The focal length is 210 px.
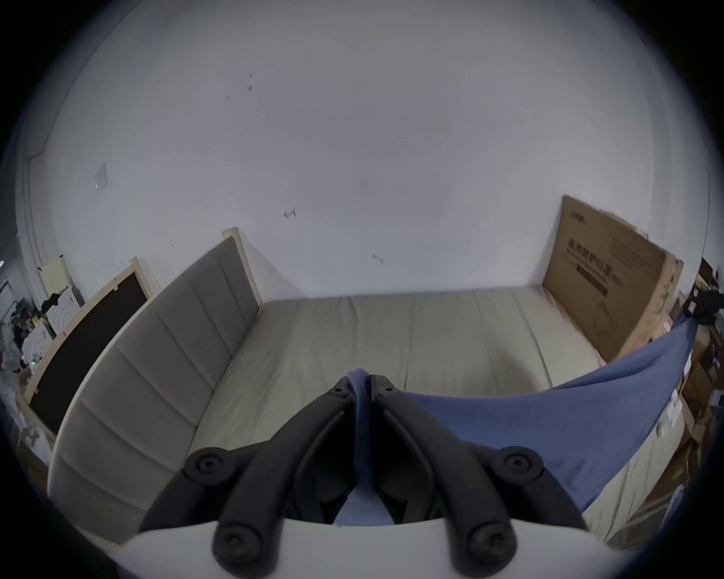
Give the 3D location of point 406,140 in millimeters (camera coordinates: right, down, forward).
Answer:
(153, -517, 611)

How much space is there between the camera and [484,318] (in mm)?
749

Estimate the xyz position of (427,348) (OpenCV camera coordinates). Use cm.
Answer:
(21.2, 19.0, 66.6)

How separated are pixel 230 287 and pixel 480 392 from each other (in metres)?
0.916

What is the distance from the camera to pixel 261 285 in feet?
3.115

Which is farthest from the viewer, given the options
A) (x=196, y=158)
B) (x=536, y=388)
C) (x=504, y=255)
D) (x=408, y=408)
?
(x=504, y=255)

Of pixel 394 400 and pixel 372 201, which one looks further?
pixel 372 201

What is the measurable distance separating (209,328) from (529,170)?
1343mm

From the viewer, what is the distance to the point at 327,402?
84 mm

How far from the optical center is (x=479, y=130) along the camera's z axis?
55.9cm

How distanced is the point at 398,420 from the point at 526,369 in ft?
2.345

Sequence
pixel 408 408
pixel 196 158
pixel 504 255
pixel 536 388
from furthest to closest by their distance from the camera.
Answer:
1. pixel 504 255
2. pixel 196 158
3. pixel 536 388
4. pixel 408 408

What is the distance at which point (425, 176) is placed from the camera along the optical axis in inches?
26.83

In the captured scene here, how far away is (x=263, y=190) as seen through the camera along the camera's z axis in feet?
2.334

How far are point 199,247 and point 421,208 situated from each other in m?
1.016

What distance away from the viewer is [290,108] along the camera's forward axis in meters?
0.542

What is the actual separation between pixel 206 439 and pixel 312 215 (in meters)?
0.843

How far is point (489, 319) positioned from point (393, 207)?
22.43 inches

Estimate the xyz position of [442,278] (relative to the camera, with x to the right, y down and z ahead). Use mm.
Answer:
(359, -54, 911)

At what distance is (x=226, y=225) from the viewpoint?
2.567ft

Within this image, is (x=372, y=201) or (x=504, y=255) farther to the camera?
(x=504, y=255)

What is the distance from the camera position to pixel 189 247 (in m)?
0.831

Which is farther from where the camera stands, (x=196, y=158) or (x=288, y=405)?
(x=196, y=158)
